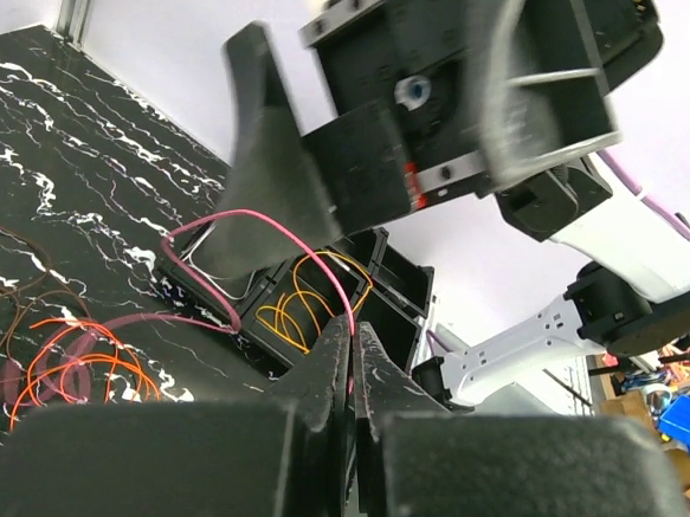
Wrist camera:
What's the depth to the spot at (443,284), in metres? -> About 0.930 m from the camera.
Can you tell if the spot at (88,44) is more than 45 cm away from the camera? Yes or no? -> Yes.
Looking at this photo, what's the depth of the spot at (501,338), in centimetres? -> 54.4 cm.
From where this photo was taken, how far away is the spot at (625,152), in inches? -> Approximately 26.3 in.
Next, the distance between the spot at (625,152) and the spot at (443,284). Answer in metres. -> They're about 0.400 m apart.
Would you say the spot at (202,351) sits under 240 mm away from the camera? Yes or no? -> No.
